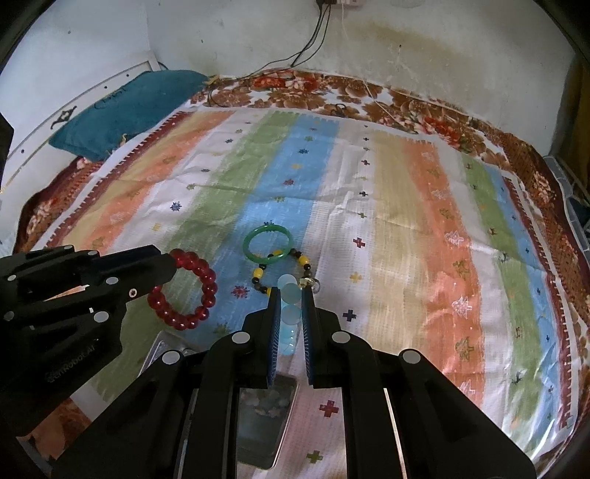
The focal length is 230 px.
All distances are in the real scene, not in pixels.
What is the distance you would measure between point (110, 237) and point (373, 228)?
472mm

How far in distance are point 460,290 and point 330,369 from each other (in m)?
0.326

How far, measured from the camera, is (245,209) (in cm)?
37.2

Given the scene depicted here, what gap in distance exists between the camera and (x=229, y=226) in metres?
0.351

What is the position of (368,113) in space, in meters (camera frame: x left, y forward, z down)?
(-0.243, 0.633, -0.419)

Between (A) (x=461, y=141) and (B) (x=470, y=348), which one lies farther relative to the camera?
(A) (x=461, y=141)

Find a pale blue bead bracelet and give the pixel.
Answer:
(288, 313)

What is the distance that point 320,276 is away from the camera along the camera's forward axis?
11.67 inches

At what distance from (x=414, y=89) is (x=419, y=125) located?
23.8 centimetres

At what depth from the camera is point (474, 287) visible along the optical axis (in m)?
0.281

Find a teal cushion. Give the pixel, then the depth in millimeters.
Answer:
(129, 107), 533 millimeters

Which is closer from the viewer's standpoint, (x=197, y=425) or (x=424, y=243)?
(x=197, y=425)

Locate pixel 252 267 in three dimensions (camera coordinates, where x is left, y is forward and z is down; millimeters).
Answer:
(58, 308, 36)

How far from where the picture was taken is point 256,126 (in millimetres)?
560

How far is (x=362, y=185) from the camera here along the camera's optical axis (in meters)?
0.412

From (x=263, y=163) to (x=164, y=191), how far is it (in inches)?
8.51

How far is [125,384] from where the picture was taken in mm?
176

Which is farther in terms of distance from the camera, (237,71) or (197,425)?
(237,71)

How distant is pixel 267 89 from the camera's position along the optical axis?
73.2cm
